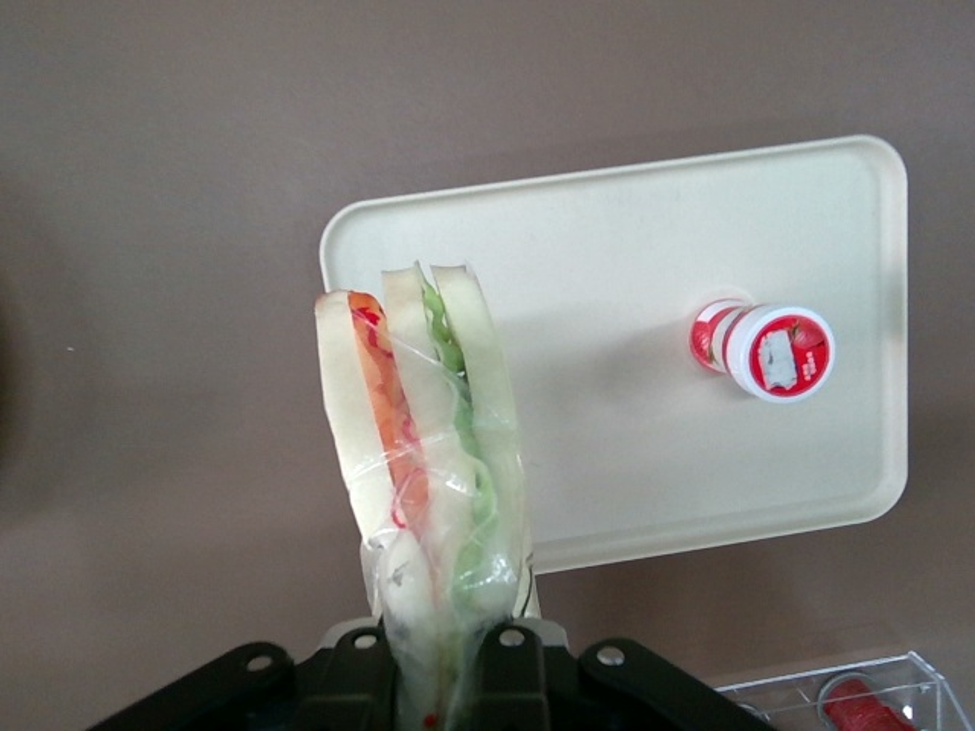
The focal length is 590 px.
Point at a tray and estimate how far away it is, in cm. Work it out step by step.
Location: (651, 457)
Edges: (607, 170), (658, 553)
Size in the image = √((658 - 607)² + (553 - 170)²) = 386 px
Actual size ≈ 26.9 cm
Depth = focal length · actual size / size in the image = 590 · 26.9 / 386 = 41.1 cm
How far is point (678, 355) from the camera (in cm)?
40.0
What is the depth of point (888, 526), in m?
0.43
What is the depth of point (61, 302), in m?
0.37
